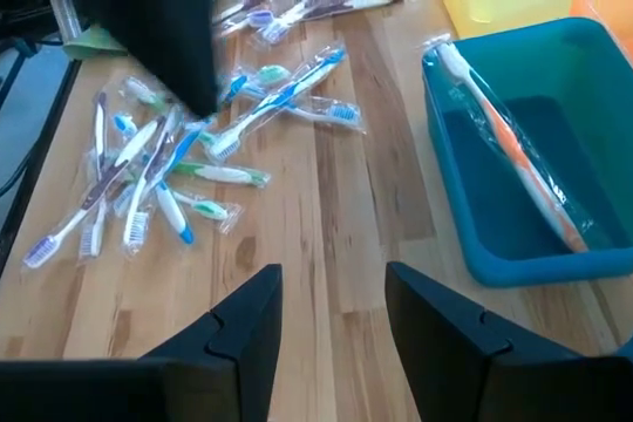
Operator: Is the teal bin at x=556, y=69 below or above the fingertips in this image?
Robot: above
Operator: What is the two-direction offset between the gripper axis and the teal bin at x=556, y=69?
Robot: right 19.3 centimeters, then up 5.5 centimeters
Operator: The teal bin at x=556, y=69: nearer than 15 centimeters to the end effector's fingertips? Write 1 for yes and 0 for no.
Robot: 0
